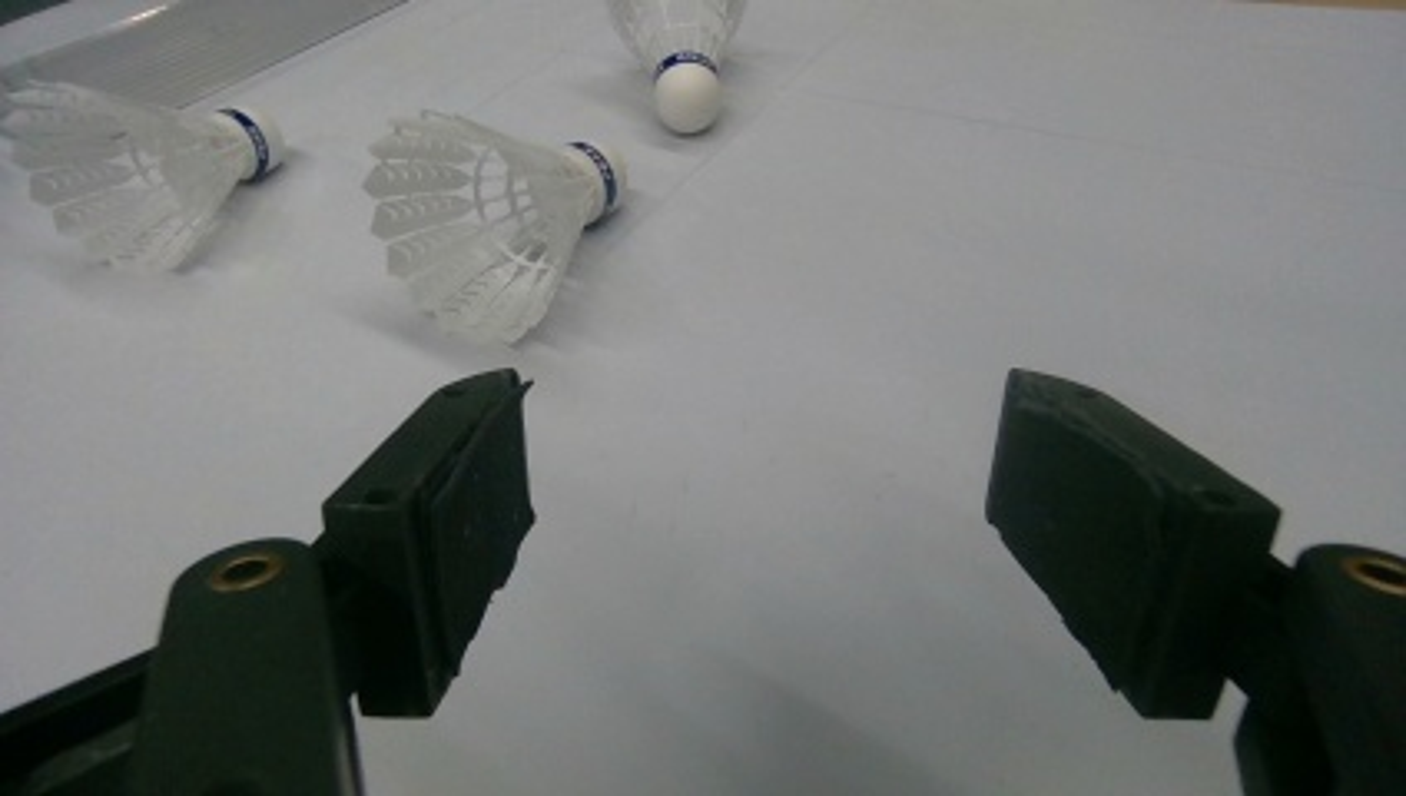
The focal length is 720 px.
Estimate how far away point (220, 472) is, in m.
0.18
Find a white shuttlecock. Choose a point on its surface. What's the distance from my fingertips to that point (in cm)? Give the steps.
Where the fingertips would meet: pixel (758, 439), depth ≈ 11.2 cm
White shuttlecock: pixel (137, 167), depth ≈ 24.4 cm
Forward = object depth - fingertip depth = 24.4 - 11.2 = 13.2 cm
Right of the fingertips ≈ -20.1 cm
Down from the fingertips ≈ -8.5 cm
Straight-line distance = √(forward² + right² + down²) = √(13.2² + (-20.1)² + (-8.5)²) = 25.5 cm
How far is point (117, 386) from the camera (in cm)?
21.0
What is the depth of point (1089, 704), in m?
0.13
